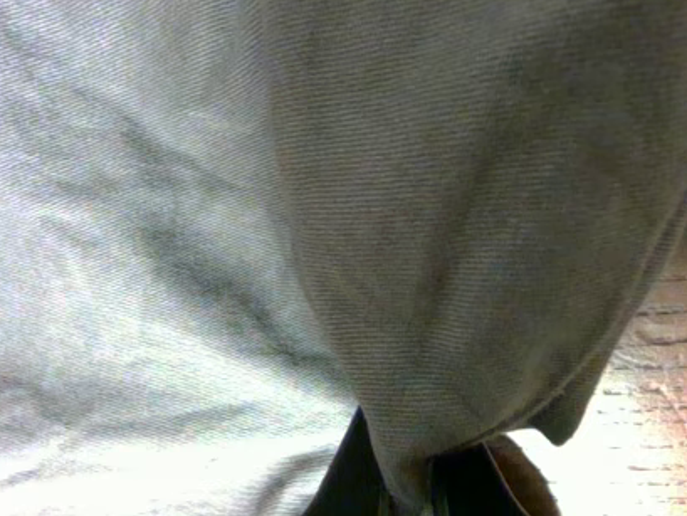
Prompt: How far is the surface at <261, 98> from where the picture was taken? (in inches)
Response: Roughly 3.2 inches.

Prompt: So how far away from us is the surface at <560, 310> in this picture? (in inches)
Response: Close to 2.9 inches.

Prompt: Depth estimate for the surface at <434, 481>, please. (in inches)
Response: 2.9 inches.

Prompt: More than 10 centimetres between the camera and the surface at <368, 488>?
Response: No

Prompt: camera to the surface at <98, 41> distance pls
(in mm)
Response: I'd estimate 88 millimetres.

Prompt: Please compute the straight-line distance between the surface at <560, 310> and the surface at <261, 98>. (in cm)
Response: About 5.3 centimetres.

